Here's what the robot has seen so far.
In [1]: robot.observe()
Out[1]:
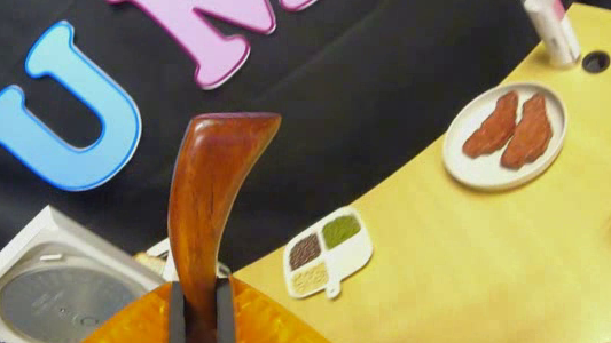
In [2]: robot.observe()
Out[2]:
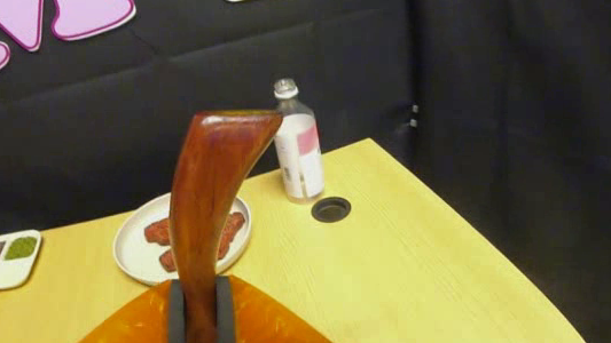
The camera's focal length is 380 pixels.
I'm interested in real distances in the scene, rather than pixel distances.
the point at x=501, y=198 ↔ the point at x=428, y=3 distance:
507 mm.
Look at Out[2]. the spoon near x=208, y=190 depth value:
105 mm.
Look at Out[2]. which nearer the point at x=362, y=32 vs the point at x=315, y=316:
The point at x=315, y=316.
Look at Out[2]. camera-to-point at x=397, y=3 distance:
710 mm.
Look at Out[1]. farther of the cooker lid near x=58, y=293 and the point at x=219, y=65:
The point at x=219, y=65.
